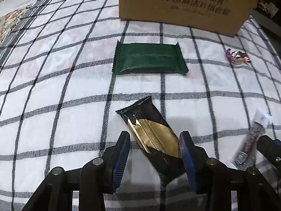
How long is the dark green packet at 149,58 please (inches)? 3.5
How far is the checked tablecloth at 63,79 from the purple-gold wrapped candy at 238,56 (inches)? 10.3
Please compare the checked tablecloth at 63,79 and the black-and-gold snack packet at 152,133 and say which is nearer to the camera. black-and-gold snack packet
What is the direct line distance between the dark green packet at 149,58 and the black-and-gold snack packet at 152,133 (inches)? 3.6
